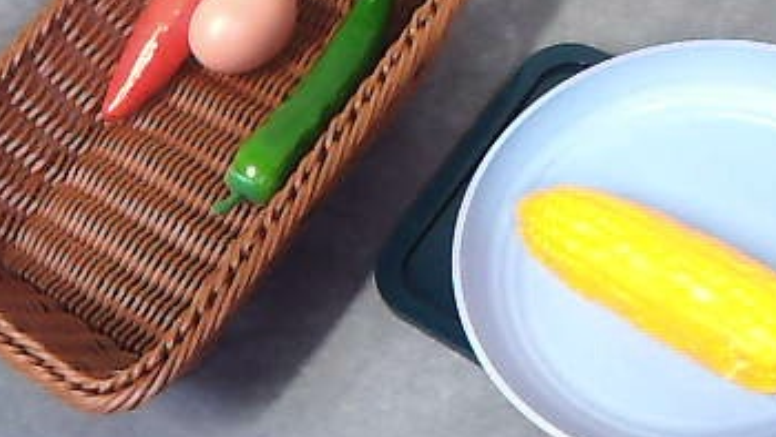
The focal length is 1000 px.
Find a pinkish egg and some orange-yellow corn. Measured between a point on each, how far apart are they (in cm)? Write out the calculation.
Pinkish egg: pixel (247, 16), depth ≈ 48.8 cm
Orange-yellow corn: pixel (670, 278), depth ≈ 37.6 cm
Gap across the image ≈ 22.2 cm
Depth gap = 48.8 − 37.6 = 11.2 cm
Distance = √(gap across the image² + depth gap²) = √(22.2² + 11.2²) = 24.9 cm
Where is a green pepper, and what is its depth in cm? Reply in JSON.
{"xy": [287, 134], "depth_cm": 45.6}
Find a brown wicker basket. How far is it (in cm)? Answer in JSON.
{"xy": [54, 229], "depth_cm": 50.7}
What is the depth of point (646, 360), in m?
0.41
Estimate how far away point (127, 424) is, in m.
0.46
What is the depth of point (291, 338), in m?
0.46
